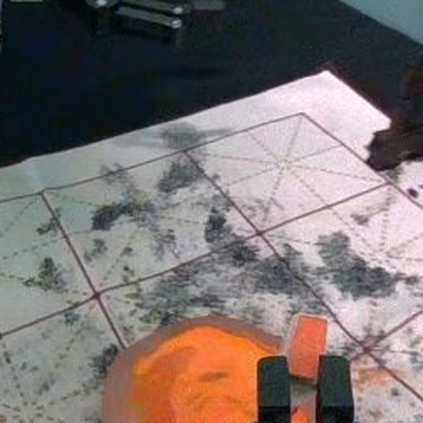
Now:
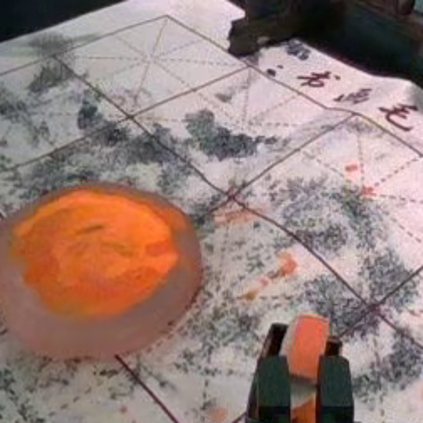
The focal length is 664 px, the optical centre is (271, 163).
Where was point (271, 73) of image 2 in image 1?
[412, 193]
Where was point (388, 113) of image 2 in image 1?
out of view
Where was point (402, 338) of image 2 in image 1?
out of view
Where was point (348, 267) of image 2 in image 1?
out of view
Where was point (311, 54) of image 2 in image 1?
out of view
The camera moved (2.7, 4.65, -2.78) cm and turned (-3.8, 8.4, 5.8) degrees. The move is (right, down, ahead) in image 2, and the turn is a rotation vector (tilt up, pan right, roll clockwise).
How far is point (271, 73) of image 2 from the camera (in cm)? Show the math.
Match in image 1: (412, 193)
Lens distortion: small
Without the rotation = (412, 193) rotated by (3.8, -8.4, -5.8) degrees = (313, 140)
Disparity in y = 140 - 73 = 67 px
Pixels from centre = 140 - 163 = -23 px
Depth = (focal length * move down - pixels from centre * move ahead) / disparity = (664 * 4.65 - (-23) * (-2.78)) / 67 = (3087.6 - 63.94) / 67 = 3023.66 / 67 = 45.1 cm
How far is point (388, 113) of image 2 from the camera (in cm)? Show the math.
Match in image 1: out of view, so can't triangulate
Depth by eye ≈ 39.7 cm
